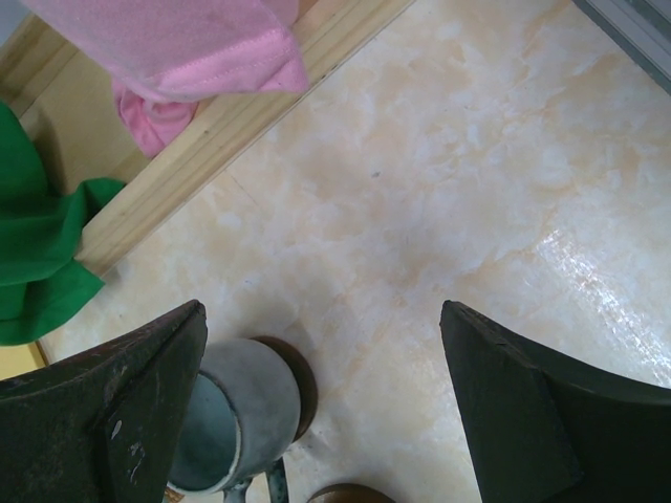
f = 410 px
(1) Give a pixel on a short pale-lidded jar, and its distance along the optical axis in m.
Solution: I don't see the short pale-lidded jar anywhere in the frame.
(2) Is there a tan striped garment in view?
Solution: No
